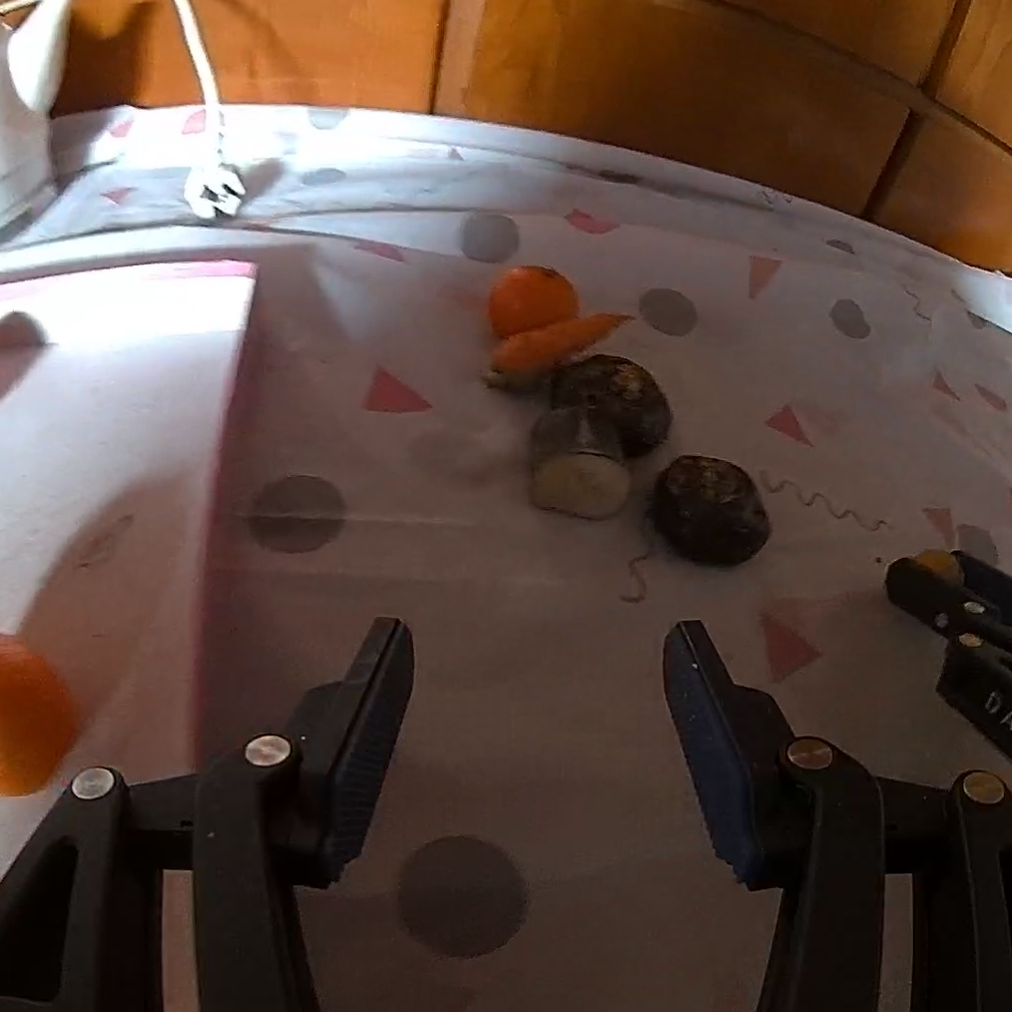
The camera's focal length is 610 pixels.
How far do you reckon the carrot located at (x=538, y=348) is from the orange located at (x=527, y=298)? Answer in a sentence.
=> It's about 2.7 cm.
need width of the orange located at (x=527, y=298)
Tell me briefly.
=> Looks like 3.6 cm.
